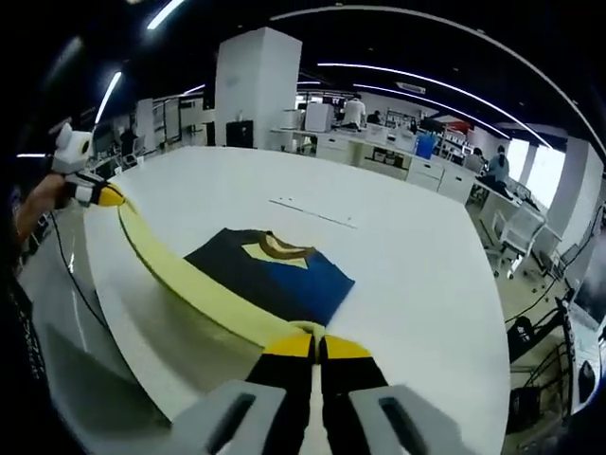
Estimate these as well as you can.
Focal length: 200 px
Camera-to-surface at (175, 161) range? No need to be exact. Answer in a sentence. The surface at (175, 161) appears at a camera distance of 104 centimeters.
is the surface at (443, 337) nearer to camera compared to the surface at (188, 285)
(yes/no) No.
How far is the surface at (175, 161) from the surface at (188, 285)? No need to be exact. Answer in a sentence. The surface at (188, 285) lies at a distance from the surface at (175, 161) of about 135 centimeters.
